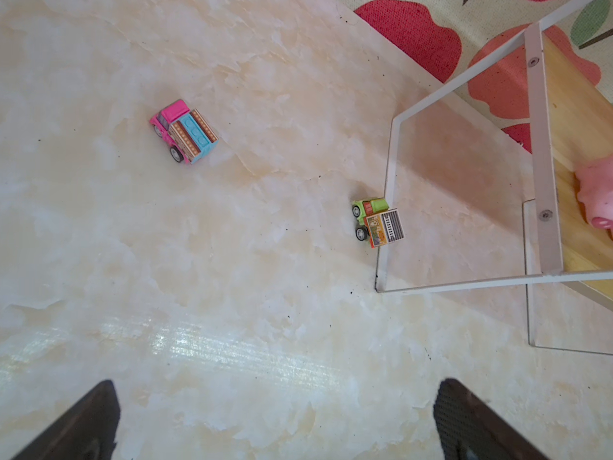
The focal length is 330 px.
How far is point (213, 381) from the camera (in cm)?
24.5
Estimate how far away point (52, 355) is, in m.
0.204
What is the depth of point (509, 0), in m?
0.396
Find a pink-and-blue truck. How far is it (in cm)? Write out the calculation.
Position in the image: (179, 123)
Opposite edges: (167, 106), (201, 157)
Apparent span = √((201 - 167)² + (157 - 106)²) = 61 px
Real span ≈ 4.4 cm
Depth = focal length · real span / apparent span = 330 · 4.4 / 61 = 23.8 cm
